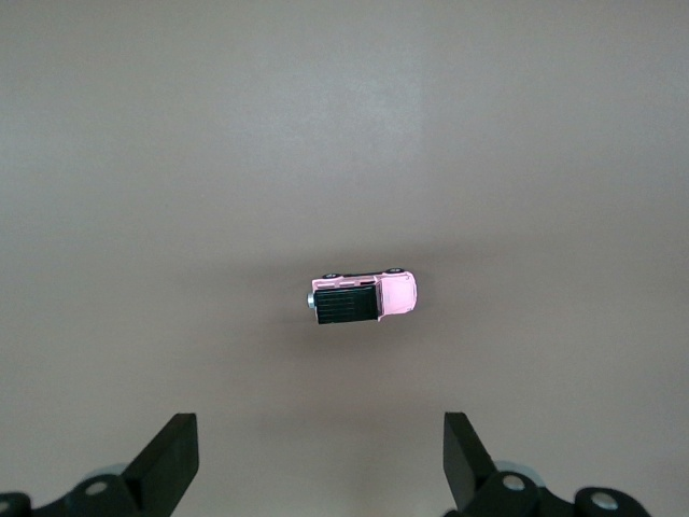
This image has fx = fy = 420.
[request] I need to know which is nearer the camera, the spot at pixel (502, 81) or the spot at pixel (393, 464).
[reply] the spot at pixel (502, 81)
[request] How far away from the viewer does the spot at pixel (364, 166) sit? Round it.
[reply] 49 cm
[request] Point to the jeep.
[reply] (361, 297)
